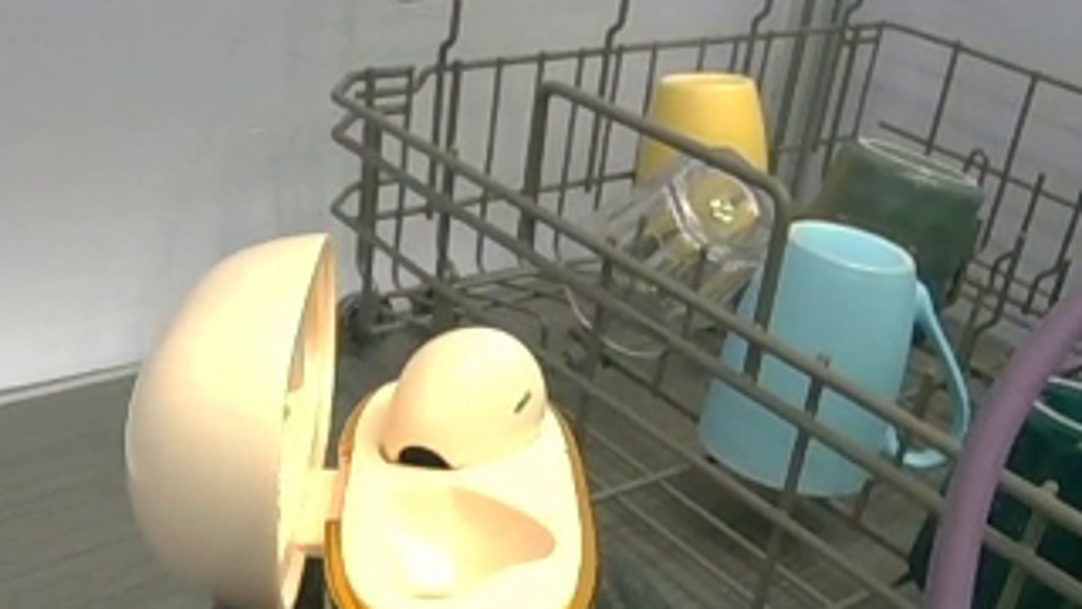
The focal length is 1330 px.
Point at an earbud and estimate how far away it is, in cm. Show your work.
Location: (468, 404)
Edges: (390, 399), (546, 399)
Apparent span = 546 - 390 = 156 px
Actual span ≈ 1.5 cm
Distance = focal length · actual span / apparent span = 1330 · 1.5 / 156 = 12.8 cm
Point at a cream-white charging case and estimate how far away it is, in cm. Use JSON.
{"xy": [461, 573], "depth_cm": 10.9}
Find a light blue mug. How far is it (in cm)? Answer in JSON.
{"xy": [853, 302], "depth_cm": 55.3}
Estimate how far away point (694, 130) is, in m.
0.764
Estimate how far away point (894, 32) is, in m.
0.931
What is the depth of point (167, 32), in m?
0.670
